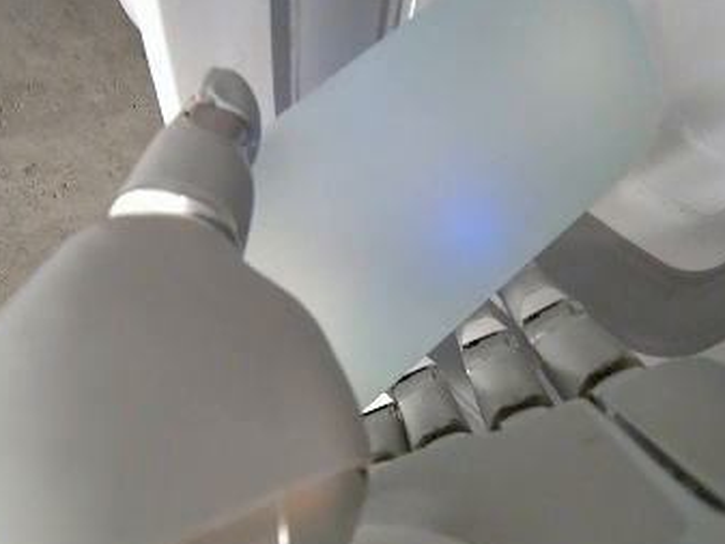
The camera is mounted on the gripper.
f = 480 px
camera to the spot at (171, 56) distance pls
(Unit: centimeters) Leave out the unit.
16.4

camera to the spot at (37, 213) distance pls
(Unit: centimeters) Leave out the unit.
68.3

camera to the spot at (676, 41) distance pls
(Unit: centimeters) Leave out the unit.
22.5

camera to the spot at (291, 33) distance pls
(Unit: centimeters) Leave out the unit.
18.6

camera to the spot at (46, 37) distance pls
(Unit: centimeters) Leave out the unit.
72.8

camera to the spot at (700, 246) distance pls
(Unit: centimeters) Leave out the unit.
23.9

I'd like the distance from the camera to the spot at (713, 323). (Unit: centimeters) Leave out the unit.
19.8

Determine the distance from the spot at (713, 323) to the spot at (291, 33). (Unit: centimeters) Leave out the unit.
20.2

